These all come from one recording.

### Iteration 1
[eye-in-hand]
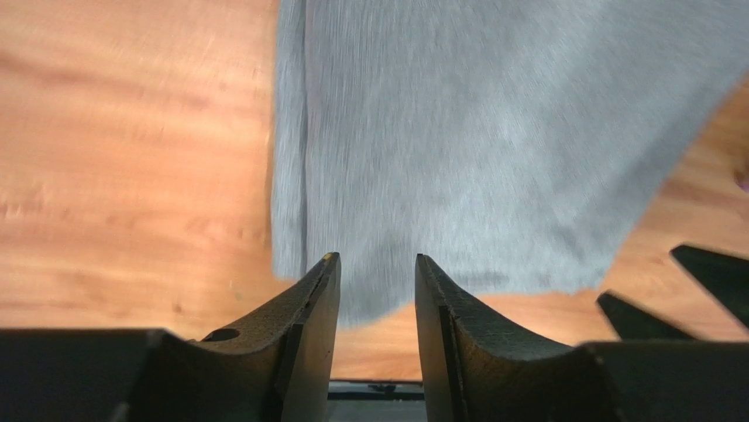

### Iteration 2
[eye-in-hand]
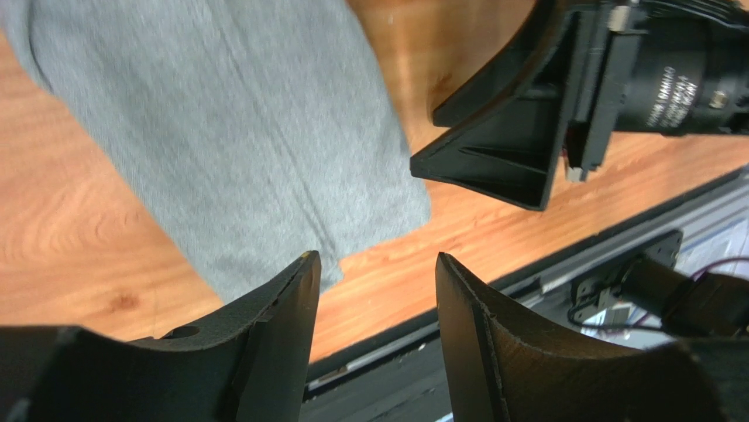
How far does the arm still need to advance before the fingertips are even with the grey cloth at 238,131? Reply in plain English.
105 mm more.
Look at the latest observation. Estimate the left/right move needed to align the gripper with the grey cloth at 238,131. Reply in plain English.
87 mm to the left, approximately.
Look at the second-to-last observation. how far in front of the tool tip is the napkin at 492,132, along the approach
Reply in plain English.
Something like 101 mm.
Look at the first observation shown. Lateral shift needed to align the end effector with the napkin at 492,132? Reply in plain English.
Maybe 67 mm to the right.
